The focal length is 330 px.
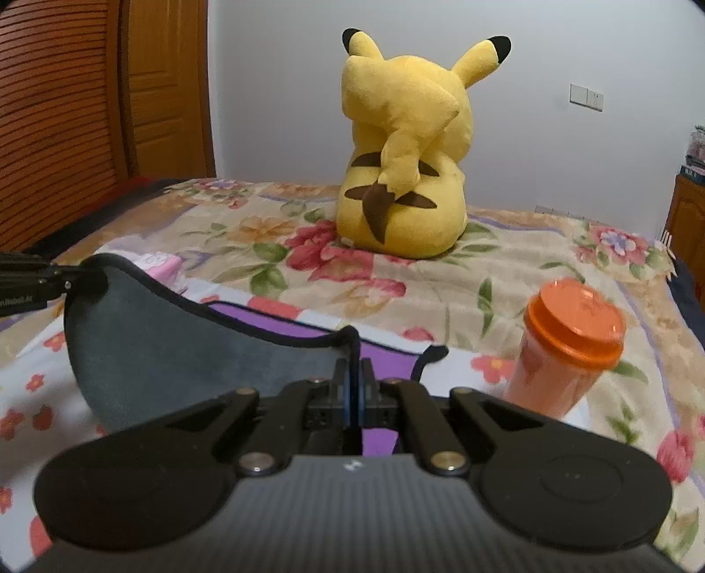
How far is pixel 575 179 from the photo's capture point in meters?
1.203

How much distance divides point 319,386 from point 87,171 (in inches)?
37.85

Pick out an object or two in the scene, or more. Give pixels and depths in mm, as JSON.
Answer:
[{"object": "orange lidded cup", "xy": [568, 348], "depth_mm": 170}]

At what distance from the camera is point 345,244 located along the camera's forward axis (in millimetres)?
613

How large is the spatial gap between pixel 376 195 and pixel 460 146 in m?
0.201

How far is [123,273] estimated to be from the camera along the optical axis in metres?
0.213

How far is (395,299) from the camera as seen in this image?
1.511 feet

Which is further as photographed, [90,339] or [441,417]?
[90,339]

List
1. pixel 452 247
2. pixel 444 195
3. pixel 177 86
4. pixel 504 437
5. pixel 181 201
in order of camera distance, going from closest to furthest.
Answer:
pixel 504 437 → pixel 444 195 → pixel 452 247 → pixel 181 201 → pixel 177 86

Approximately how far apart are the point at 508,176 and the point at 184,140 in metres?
1.701

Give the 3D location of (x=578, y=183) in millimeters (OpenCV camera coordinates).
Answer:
(1043, -499, 1205)

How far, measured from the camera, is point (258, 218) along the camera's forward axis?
0.724 meters

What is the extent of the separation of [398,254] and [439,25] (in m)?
1.257

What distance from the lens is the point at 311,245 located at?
56.6 centimetres

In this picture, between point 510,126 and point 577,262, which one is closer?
point 577,262

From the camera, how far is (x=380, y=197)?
488 mm

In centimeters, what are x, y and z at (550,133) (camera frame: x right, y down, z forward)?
(87.3, -70.2, 114.7)

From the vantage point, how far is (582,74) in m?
0.929
